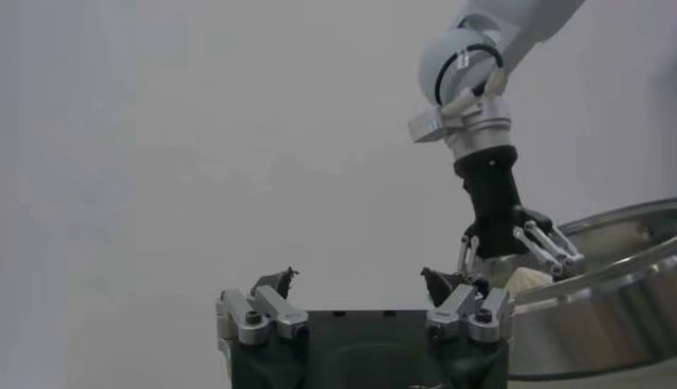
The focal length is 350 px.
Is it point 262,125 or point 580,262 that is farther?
point 262,125

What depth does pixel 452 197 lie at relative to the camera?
74.9cm

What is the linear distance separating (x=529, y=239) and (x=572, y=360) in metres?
0.119

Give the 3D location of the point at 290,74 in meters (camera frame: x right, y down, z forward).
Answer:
(-0.102, -0.267, 0.739)

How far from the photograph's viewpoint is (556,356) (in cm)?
26.0

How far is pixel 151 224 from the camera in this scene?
668 mm

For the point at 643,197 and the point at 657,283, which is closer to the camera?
the point at 657,283

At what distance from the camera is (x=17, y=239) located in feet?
2.085

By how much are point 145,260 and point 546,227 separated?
0.659m

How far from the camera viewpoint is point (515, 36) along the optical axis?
0.352 m

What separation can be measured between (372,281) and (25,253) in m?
0.650

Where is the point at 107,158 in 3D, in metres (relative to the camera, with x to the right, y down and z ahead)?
(-0.450, -0.082, 0.674)

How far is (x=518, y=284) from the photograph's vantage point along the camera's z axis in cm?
36.0

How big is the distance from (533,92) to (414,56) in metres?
0.318

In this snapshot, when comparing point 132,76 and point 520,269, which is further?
point 132,76

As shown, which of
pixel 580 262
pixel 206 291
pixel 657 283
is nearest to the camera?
pixel 657 283

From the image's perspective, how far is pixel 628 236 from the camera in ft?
1.404

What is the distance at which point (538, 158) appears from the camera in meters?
0.798

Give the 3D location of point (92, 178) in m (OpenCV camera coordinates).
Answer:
(-0.474, -0.043, 0.666)

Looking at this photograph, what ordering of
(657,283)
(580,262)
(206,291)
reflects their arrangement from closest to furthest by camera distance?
(657,283)
(580,262)
(206,291)

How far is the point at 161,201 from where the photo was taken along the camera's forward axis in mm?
675

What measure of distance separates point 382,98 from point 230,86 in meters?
0.322

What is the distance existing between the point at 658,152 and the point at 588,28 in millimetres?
360
